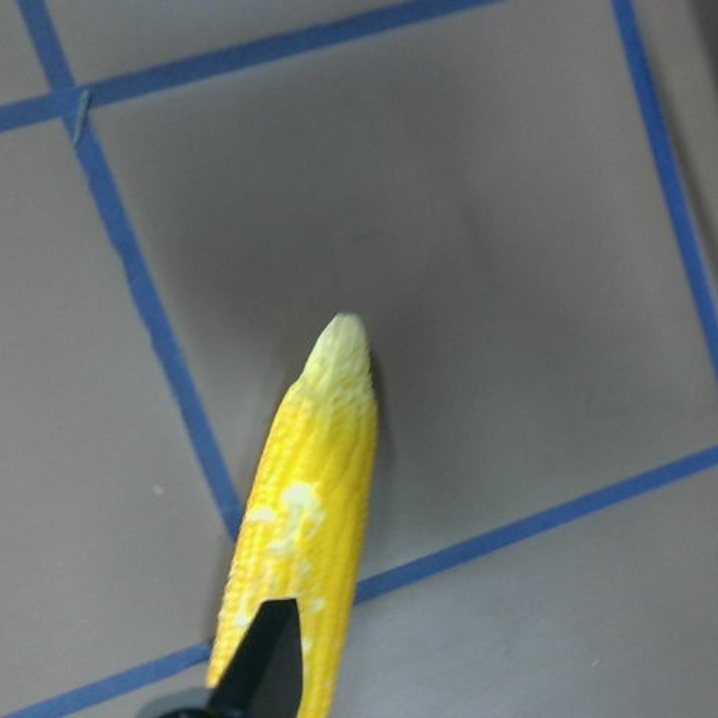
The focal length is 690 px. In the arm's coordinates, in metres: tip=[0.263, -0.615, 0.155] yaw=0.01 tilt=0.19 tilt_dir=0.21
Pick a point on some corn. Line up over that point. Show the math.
Corn: pixel (307, 525)
Where the gripper would land: (417, 462)
Gap right in the picture ~ -0.049 m
Gap up in the picture ~ -0.013 m
Picture right, in the arm's axes = (cos(yaw), sin(yaw)) = (cos(0.01), sin(0.01)) = (1.000, 0.010)
Picture up, in the arm's axes = (-sin(yaw), cos(yaw)) = (-0.010, 1.000)
Move = gap right * picture right + gap up * picture up = -0.049 * (1.000, 0.010) + (-0.013) * (-0.010, 1.000) = (-0.049, -0.013) m
Goal = tip + move = (0.263, -0.615) + (-0.049, -0.013) = (0.214, -0.628) m
Length of the move = sqrt((-0.049)**2 + (-0.013)**2) = 0.051 m
Lined up to begin with (within 0.02 m)? 0.051 >= 0.02, so no
